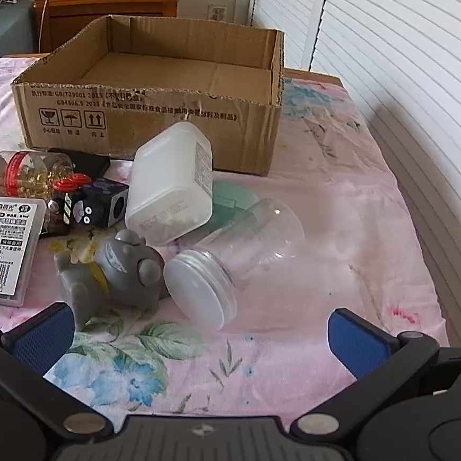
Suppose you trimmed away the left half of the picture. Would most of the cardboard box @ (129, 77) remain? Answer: no
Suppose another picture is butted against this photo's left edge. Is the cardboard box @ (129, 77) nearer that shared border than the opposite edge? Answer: yes
